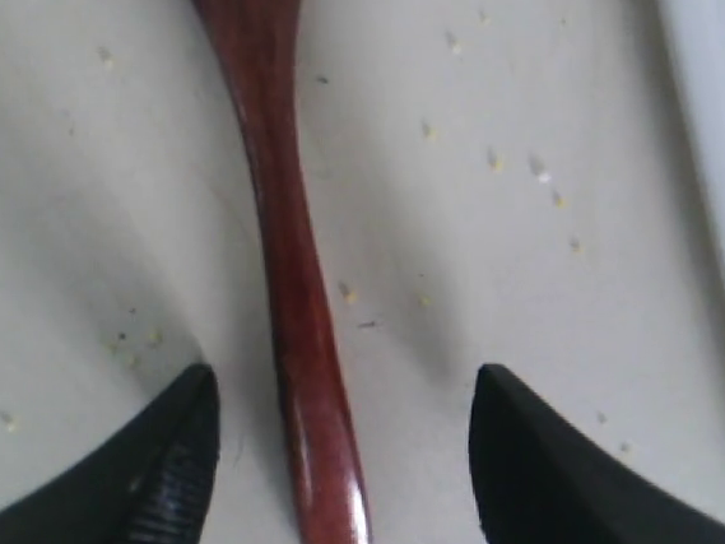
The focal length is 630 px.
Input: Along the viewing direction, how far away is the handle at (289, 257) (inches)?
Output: About 4.4 inches.
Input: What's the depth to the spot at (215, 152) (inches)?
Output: About 4.4 inches.
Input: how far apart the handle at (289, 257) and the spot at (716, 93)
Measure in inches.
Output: About 3.3 inches.
